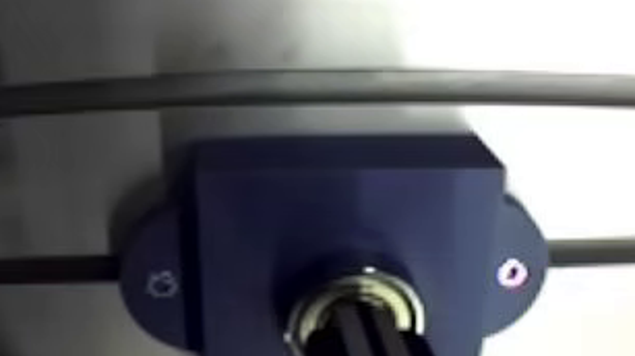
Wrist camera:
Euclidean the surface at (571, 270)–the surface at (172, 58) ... 0.132 m
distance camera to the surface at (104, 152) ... 0.201 m
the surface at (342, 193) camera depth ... 0.187 m
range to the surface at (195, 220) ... 0.195 m
